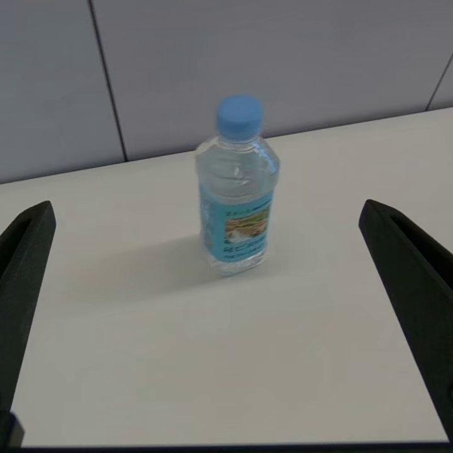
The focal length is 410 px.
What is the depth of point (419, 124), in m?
0.53
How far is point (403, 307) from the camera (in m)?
0.10
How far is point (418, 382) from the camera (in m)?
0.33
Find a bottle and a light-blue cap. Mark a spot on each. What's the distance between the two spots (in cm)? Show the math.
Bottle: at (236, 158), depth ≈ 29.8 cm
Light-blue cap: at (239, 115), depth ≈ 28.0 cm
Difference across the image ≈ 2.6 cm
Depth difference = 29.8 - 28.0 = 1.8 cm
Distance = sqrt(difference across the image^2 + depth difference^2) = sqrt(2.6^2 + 1.8^2) = 3.2 cm
